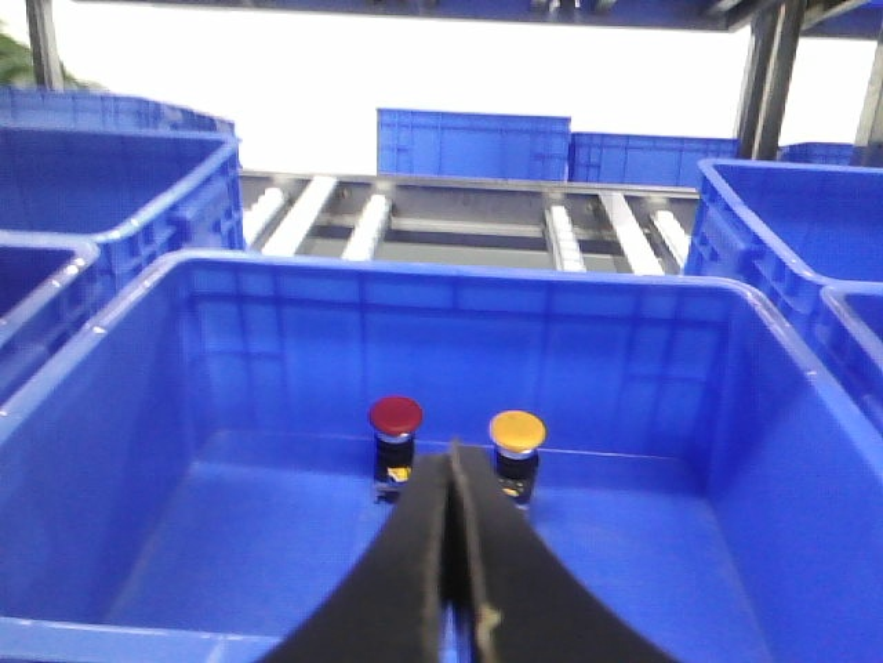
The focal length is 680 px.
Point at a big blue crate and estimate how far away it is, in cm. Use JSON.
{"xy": [418, 141], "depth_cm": 151.7}
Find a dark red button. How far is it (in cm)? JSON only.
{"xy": [396, 415], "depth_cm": 48.4}
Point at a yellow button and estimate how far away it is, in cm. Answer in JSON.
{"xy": [516, 428], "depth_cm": 46.9}
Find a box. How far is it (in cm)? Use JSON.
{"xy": [105, 206], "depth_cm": 84.7}
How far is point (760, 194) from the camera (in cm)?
78.8
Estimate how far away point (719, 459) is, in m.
0.504
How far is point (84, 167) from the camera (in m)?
0.827
